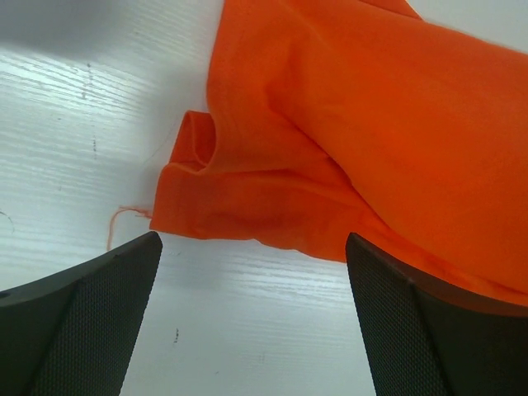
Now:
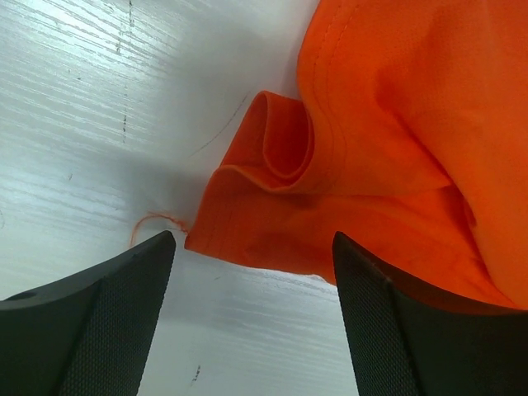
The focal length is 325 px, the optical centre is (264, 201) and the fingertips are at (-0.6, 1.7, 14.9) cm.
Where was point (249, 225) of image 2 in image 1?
[194, 206]
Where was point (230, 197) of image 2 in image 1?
[177, 187]
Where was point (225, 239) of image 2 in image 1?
[178, 219]
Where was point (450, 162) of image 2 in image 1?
[324, 141]
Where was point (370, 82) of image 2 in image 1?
[256, 95]
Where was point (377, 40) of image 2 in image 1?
[256, 67]
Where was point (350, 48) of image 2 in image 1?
[239, 75]
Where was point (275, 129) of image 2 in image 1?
[199, 135]
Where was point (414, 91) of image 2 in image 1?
[287, 97]
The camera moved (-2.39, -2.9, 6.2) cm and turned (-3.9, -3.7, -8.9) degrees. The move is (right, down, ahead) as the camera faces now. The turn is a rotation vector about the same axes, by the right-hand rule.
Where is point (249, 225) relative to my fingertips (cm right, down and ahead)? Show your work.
In image 1: (194, 206)
Lens distortion: small
Corrected for the turn = (194, 206) rotated by (3.9, 3.7, 8.9) degrees = (217, 175)
Shift in y = 175 − 225 = -50 px
Pixels from centre = 175 − 201 = -26 px
Depth = (focal length × move down − pixels from centre × move ahead) ÷ shift = (325 × (-2.9) − (-26) × 6.2) ÷ (-50) = (-942.5 − (-161.2)) ÷ (-50) = -781.3 ÷ (-50) = 15.6 cm
Right of the camera = (x − centre x) × depth ÷ focal length = (249 − 264) × 15.6 ÷ 325 = -0.7 cm
Down from the camera = (y − centre y) × depth ÷ focal length = (225 − 201) × 15.6 ÷ 325 = 1.2 cm
From the fingertips = (right, down, depth) − fingertips = (-0.7, 1.2, 15.6) − (-0.6, 1.7, 14.9) = (-0.1, -0.5, 0.7) cm
Between the fingers? maybe
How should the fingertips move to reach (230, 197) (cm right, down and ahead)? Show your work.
In image 1: (177, 187)
Lens distortion: small
Corrected for the turn = (177, 187) rotated by (3.9, 3.7, 8.9) degrees = (203, 154)
Shift in y = 154 − 197 = -43 px
Pixels from centre = 154 − 201 = -47 px
Depth = (focal length × move down − pixels from centre × move ahead) ÷ shift = (325 × (-2.9) − (-47) × 6.2) ÷ (-43) = (-942.5 − (-291.4)) ÷ (-43) = -651.1 ÷ (-43) = 15.1 cm
Right of the camera = (x − centre x) × depth ÷ focal length = (230 − 264) × 15.1 ÷ 325 = -1.6 cm
Down from the camera = (y − centre y) × depth ÷ focal length = (197 − 201) × 15.1 ÷ 325 = -0.2 cm
From the fingertips = (right, down, depth) − fingertips = (-1.6, -0.2, 15.1) − (-0.6, 1.7, 14.9) = (-1.0, -1.9, 0.2) cm
Between the fingers? no
